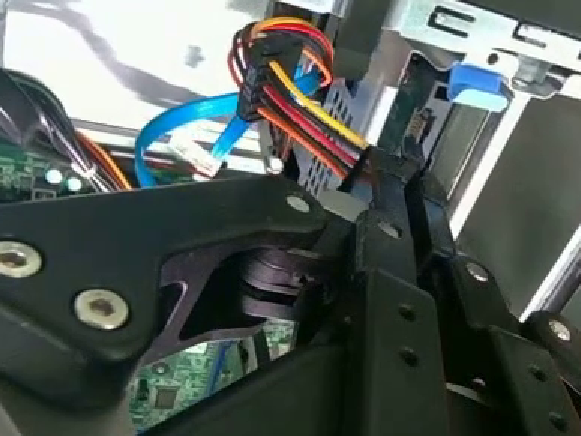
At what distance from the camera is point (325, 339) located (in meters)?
0.095

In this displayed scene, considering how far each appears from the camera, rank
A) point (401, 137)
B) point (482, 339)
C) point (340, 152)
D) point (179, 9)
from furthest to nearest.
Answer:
point (179, 9) → point (401, 137) → point (340, 152) → point (482, 339)

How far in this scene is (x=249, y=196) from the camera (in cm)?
11.1

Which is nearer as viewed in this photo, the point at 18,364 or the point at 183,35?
the point at 18,364

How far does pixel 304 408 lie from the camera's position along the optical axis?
0.255 feet

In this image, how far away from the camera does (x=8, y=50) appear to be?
0.298 metres

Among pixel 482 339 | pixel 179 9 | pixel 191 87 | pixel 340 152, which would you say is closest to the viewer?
pixel 482 339

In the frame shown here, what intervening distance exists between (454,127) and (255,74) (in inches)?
2.45

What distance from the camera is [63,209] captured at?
0.087 meters

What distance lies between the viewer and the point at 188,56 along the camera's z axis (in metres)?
0.314

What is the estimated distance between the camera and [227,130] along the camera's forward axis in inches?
10.34

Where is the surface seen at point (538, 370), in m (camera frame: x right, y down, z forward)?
(0.040, 0.025, 0.092)

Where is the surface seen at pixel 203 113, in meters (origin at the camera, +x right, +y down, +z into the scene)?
(-0.028, -0.034, 0.200)

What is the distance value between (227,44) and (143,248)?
0.245 m

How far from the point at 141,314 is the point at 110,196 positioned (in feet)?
0.083

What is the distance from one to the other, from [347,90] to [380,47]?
0.087 ft

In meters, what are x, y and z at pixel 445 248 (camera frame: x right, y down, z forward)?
(0.035, 0.007, 0.131)

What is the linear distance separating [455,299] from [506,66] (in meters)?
0.082

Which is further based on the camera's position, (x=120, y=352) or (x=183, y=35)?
(x=183, y=35)

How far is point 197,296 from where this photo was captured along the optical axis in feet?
0.338

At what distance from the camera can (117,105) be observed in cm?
32.3

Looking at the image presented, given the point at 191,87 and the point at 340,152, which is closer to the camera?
the point at 340,152

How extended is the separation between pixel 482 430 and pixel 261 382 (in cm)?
3.4
